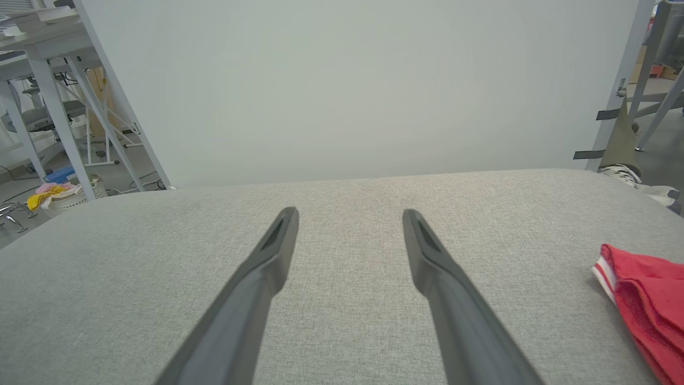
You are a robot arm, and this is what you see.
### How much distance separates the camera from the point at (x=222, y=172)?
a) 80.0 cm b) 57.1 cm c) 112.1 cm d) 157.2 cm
a) 80.0 cm

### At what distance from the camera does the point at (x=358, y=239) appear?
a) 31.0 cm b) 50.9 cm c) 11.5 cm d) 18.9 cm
a) 31.0 cm

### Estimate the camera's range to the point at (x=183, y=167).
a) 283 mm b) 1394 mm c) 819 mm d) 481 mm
c) 819 mm

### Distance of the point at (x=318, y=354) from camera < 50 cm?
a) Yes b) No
a) Yes

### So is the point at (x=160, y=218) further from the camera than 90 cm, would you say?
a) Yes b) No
b) No

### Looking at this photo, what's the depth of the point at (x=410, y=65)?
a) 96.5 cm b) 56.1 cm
b) 56.1 cm

